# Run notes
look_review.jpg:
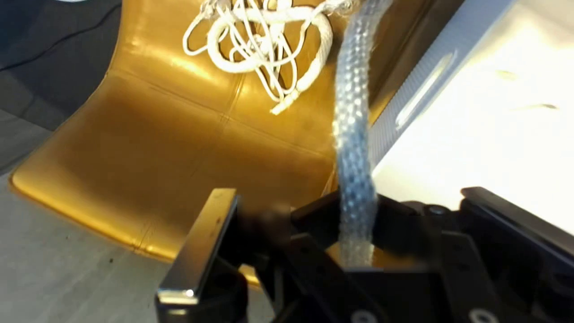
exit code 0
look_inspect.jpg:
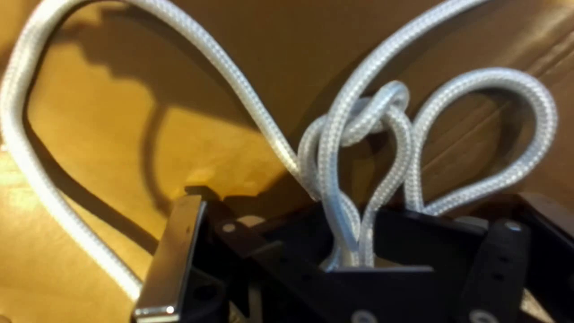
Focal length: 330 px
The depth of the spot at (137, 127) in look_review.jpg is 52.6 centimeters.
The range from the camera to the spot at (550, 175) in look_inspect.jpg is 13.0 centimeters.
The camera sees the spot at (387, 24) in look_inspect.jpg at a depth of 11.8 centimeters.
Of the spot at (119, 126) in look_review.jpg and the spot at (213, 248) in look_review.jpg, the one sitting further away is the spot at (119, 126) in look_review.jpg.
